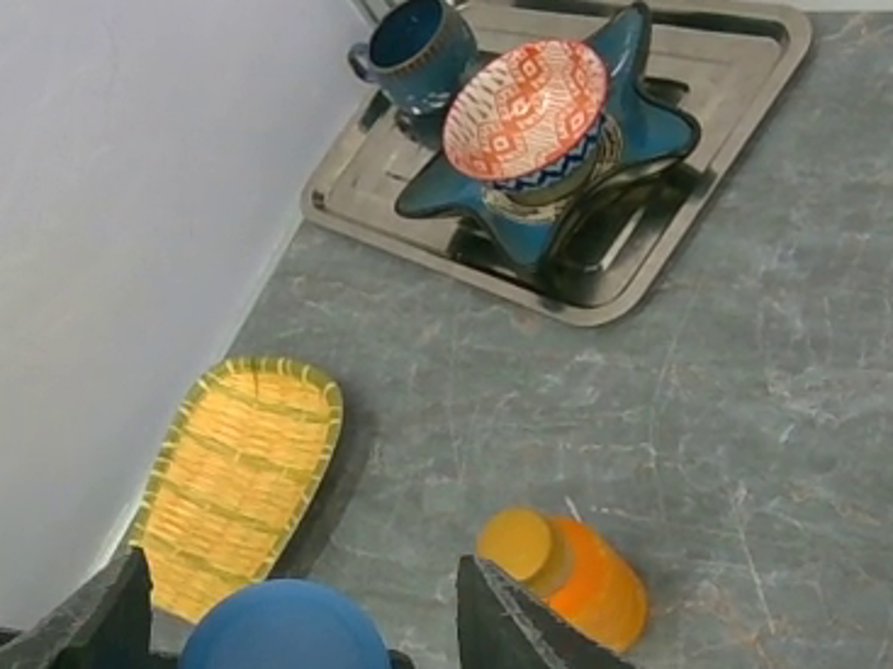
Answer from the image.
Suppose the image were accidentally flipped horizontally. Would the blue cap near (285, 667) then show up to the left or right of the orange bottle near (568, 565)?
right

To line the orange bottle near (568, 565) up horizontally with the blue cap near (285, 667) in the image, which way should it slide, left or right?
left

